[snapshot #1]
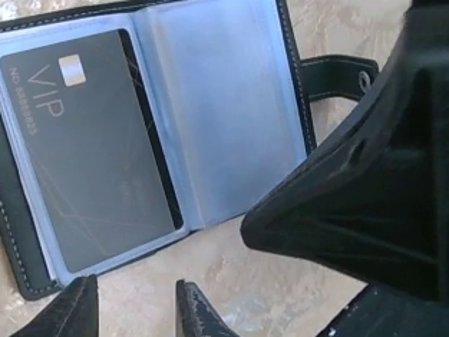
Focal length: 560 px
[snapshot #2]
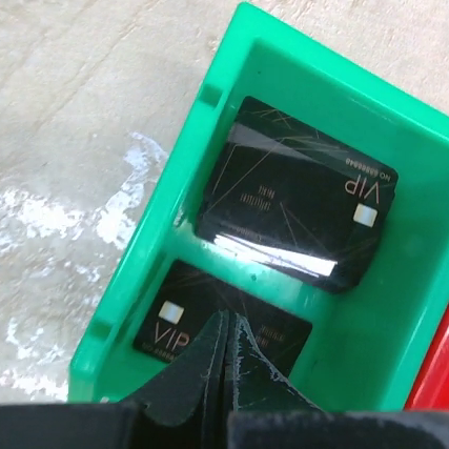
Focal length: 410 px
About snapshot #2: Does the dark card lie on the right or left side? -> Right
